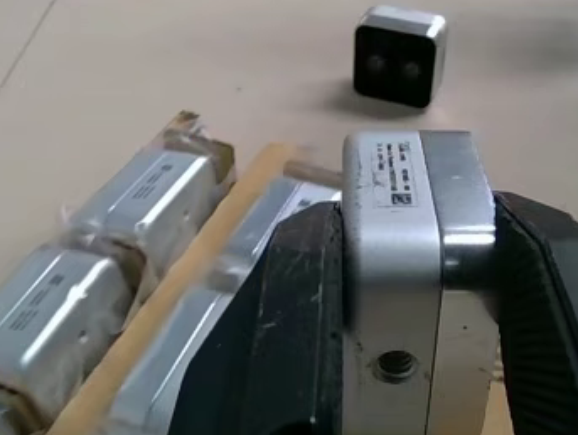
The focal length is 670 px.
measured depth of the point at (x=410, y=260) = 87 mm.
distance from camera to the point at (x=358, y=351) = 97 mm.
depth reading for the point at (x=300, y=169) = 202 mm.
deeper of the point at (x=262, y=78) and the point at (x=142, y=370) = The point at (x=262, y=78).
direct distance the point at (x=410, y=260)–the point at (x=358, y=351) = 18 mm.
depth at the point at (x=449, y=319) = 92 mm.
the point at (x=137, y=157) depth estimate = 207 mm.
